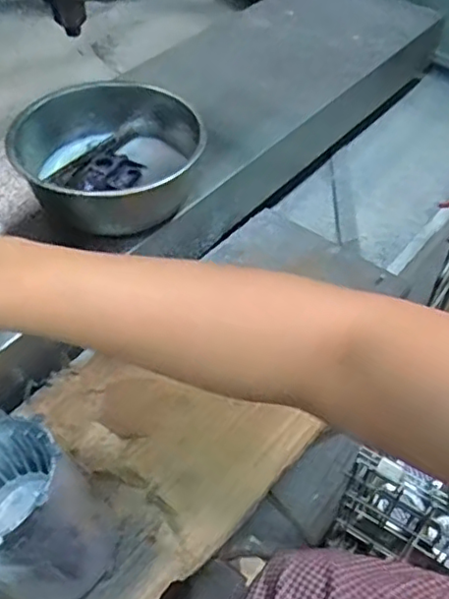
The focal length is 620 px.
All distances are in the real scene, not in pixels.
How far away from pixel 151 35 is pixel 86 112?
0.561m

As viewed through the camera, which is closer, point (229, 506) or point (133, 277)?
point (133, 277)

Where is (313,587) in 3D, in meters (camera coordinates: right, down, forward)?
(0.090, 0.288, 0.612)

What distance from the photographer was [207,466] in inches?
20.33

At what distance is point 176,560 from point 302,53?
0.684m

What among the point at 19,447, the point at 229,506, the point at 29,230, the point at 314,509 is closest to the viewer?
the point at 19,447

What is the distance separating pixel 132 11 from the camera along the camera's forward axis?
1200 mm

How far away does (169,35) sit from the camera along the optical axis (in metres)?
1.180

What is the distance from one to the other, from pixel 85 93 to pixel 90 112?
21mm

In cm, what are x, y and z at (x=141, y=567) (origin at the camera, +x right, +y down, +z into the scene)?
(-6.1, 20.0, 46.4)

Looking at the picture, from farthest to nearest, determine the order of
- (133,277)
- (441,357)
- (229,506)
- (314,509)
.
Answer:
(314,509) → (229,506) → (133,277) → (441,357)

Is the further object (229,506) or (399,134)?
(399,134)

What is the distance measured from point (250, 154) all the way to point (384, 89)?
0.395 m

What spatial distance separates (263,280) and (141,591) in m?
0.259

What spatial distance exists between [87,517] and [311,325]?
0.224 m

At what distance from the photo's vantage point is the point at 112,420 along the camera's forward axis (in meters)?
0.547

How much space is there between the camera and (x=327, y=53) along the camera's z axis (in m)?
0.878

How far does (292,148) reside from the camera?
917 mm

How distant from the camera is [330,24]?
3.028ft

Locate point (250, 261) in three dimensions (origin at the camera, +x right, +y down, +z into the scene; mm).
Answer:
(29, -43, 693)

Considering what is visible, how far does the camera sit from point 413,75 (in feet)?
3.372

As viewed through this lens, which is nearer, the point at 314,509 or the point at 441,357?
the point at 441,357

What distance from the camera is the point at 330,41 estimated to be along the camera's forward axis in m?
0.897
